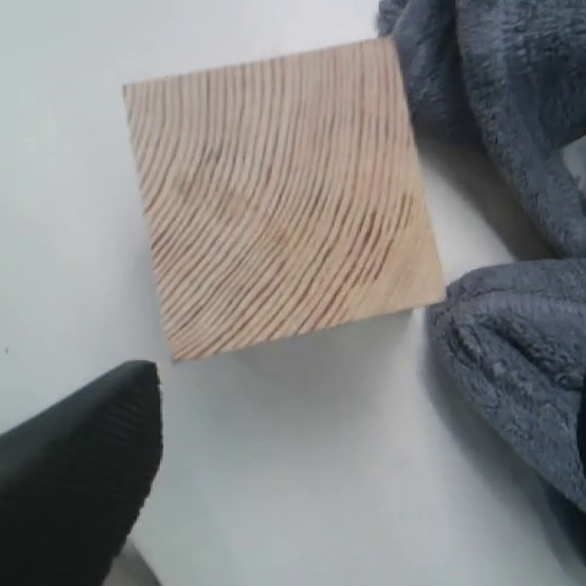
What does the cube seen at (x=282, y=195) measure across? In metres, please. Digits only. 0.078
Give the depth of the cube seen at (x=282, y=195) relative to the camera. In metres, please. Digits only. 0.170
